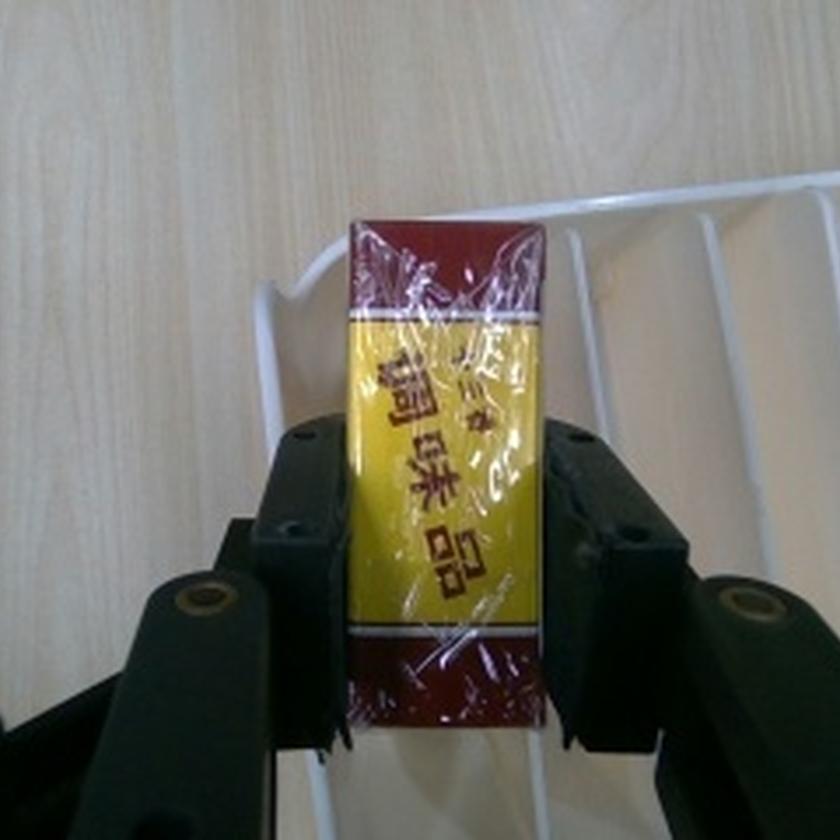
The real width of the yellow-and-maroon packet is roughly 1 inch.
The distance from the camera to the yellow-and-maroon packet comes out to 4 inches.
